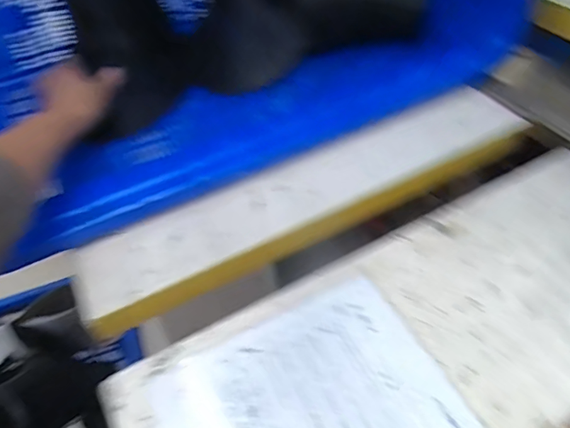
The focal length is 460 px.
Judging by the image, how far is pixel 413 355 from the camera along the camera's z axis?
1.239 ft

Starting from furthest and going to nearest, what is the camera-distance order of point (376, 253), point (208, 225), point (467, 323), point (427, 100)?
point (427, 100) > point (208, 225) > point (376, 253) > point (467, 323)

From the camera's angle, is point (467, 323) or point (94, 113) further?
point (94, 113)

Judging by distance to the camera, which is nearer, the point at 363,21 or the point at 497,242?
the point at 497,242

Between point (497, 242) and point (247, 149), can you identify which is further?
point (247, 149)

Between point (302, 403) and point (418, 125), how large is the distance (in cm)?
37.6

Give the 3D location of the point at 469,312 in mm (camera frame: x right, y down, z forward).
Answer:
(160, 85, 403)

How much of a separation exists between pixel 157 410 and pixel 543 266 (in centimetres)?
36.6

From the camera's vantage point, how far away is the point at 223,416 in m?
0.359

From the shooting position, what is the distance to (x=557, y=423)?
1.098 ft

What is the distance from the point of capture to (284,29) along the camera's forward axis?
0.650 meters

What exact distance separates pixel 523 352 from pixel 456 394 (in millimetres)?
71

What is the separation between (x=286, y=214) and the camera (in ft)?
1.680

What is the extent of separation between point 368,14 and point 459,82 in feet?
0.486

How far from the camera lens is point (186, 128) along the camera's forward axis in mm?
586

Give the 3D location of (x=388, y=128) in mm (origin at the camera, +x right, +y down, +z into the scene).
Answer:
(129, -107, 581)

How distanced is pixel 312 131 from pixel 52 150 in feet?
0.951

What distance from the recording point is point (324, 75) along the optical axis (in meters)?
0.628

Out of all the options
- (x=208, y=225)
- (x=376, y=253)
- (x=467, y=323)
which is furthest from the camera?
(x=208, y=225)

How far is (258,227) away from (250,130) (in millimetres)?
131

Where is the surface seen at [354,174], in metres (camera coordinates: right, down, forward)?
(0.083, -0.047, 0.553)

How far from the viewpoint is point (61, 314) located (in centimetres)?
81.3

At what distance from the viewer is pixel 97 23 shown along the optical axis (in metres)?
0.609
